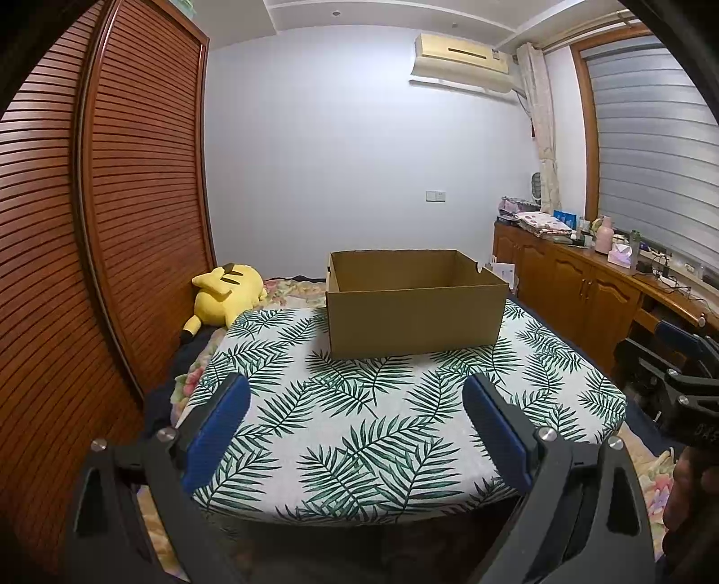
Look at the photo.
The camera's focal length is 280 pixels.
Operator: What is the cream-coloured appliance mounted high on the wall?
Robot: An air conditioner.
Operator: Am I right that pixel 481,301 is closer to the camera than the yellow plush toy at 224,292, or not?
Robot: yep
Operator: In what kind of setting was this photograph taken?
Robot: An indoor room in a home.
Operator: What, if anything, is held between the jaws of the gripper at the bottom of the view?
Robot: The gripper is not holding anything.
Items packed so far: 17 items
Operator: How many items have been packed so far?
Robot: 17 items.
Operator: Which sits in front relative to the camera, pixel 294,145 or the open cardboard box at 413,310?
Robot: Pretty sure it's the open cardboard box at 413,310.
